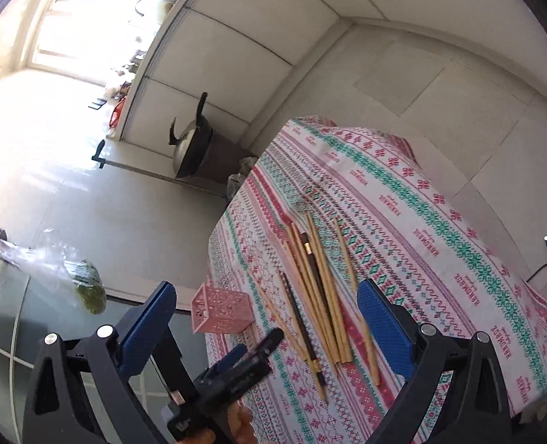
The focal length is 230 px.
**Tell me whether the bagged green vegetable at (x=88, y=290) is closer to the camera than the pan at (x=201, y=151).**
Yes

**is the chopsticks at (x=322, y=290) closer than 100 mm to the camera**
No

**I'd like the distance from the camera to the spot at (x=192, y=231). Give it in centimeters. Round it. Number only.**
98

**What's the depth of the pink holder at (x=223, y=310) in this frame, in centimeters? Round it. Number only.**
38

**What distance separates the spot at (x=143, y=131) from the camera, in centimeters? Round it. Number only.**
102

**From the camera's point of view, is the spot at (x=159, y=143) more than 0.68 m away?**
Yes

